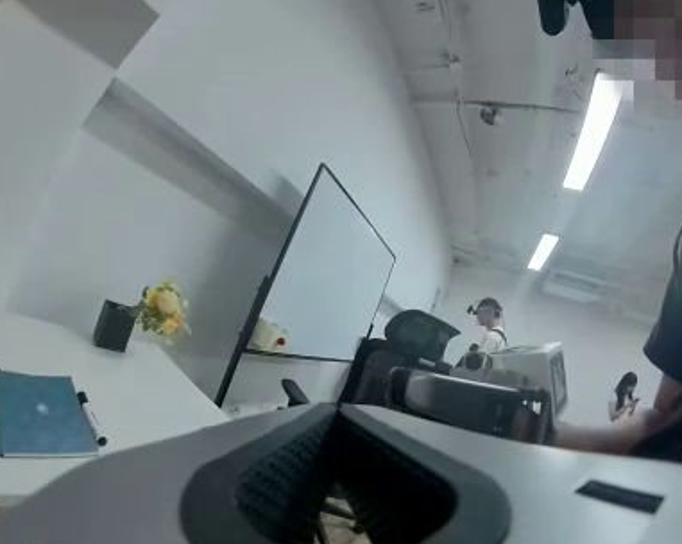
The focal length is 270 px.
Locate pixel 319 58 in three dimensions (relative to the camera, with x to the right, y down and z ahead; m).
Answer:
(-0.107, -1.131, 1.208)

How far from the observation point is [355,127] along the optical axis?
1638mm

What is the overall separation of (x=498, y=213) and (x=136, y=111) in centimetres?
440.3

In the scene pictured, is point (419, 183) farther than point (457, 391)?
Yes

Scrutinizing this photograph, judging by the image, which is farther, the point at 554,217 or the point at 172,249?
the point at 554,217

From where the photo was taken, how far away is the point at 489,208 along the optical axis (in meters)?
3.79

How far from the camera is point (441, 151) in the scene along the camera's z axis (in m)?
2.90

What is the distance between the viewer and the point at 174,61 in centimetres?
66.1

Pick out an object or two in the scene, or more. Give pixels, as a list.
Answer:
- notebook [42,414]

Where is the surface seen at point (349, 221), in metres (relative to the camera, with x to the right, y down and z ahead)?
(0.051, -0.290, 1.511)

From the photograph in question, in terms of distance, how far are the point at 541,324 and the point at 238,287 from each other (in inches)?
215.76

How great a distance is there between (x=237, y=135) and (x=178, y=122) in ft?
0.82

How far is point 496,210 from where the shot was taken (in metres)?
3.75

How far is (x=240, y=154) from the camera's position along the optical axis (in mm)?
996

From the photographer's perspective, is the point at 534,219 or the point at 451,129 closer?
the point at 451,129

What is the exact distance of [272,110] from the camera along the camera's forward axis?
1.07 meters

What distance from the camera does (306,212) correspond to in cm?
118.4

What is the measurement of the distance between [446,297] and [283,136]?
5262 millimetres
